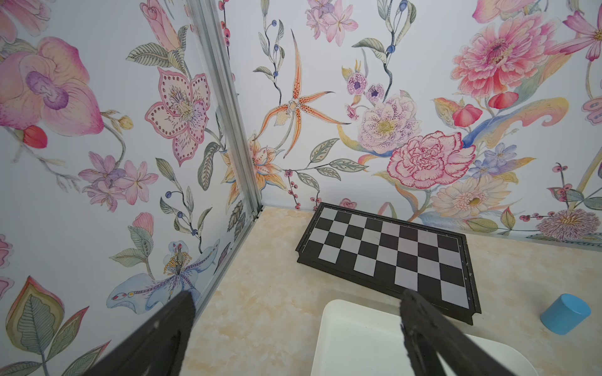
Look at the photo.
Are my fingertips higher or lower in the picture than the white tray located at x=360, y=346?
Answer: Higher
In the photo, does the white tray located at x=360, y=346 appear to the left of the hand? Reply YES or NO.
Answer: NO
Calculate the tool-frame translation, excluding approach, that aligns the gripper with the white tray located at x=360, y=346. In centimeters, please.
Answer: Right 9.7 cm, down 27.2 cm
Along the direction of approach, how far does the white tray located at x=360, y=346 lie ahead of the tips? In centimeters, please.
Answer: Roughly 12.3 cm
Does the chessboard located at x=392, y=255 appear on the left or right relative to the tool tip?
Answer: Right
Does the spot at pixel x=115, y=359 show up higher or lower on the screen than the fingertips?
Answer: Lower
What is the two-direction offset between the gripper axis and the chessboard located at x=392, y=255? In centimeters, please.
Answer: Right 18.3 cm, down 21.5 cm
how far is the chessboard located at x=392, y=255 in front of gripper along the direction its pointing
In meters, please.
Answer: Roughly 0.246 m
